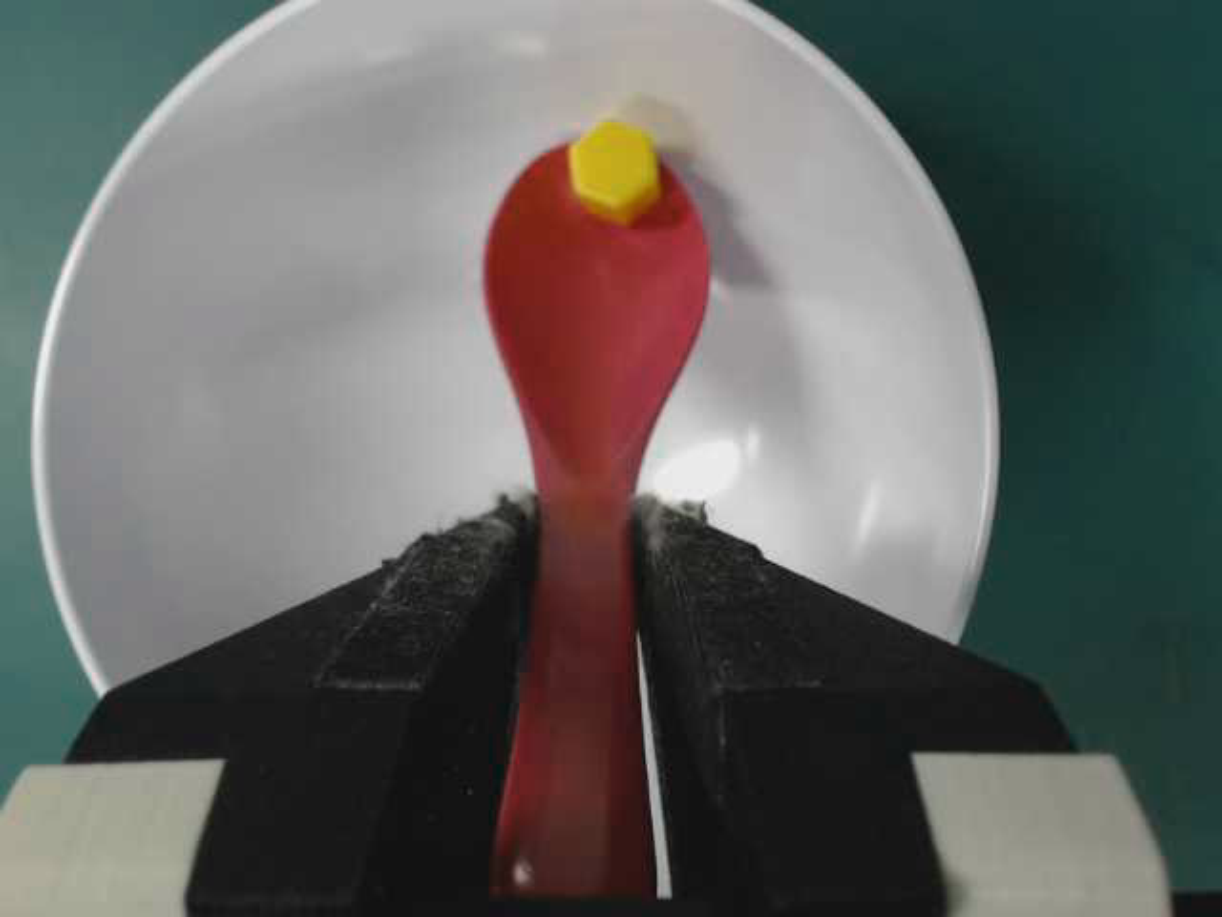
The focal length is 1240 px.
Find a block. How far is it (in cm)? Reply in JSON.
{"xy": [615, 172], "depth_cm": 19.7}
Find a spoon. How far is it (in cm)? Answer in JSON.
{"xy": [596, 325], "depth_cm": 18.5}
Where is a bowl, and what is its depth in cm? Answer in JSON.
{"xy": [270, 344], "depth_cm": 22.5}
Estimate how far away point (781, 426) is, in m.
0.223
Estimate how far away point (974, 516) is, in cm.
17.6
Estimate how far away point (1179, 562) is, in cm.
23.2
